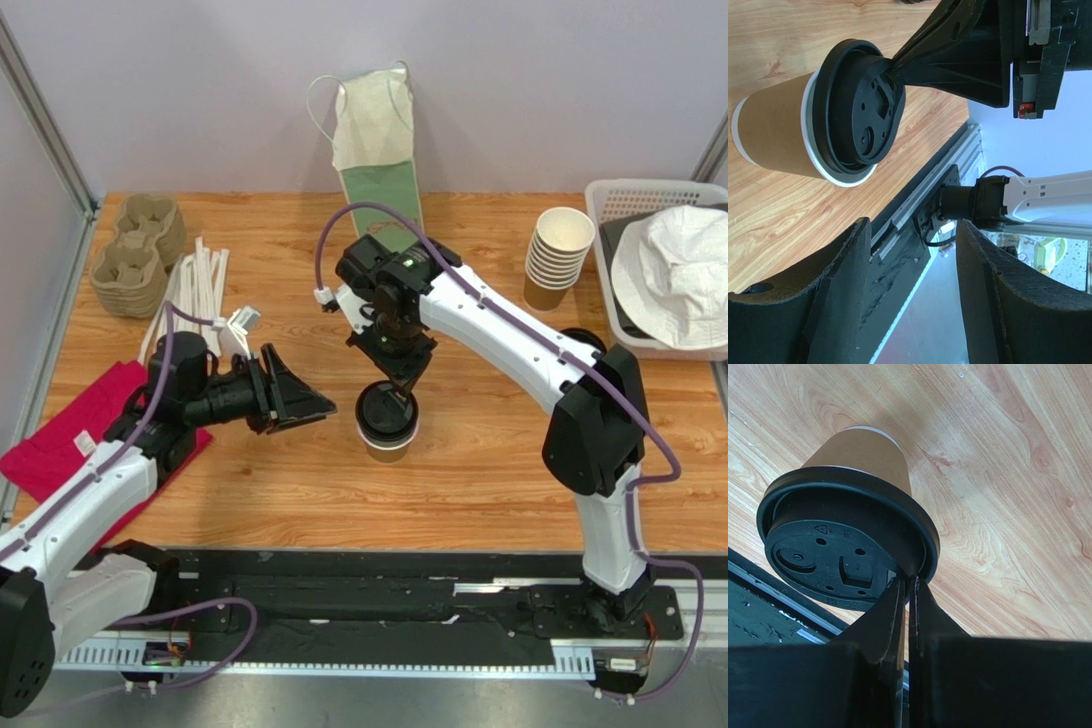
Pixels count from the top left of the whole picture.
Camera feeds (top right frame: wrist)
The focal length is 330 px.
Along the viewing direction, how far away is the small kraft-brown paper cup at pixel (776, 135)? Use mm. Leave out the unit.

219

Along the viewing direction, how far away is pixel (770, 44)? Use mm. Leave out the unit.

283

Along the viewing direction, how far away is the round black plastic lid at pixel (860, 114)? Use mm. Leave out the unit.

196

Along the viewing direction, how far away is pixel (877, 222)? Use mm. Leave out the unit.

443

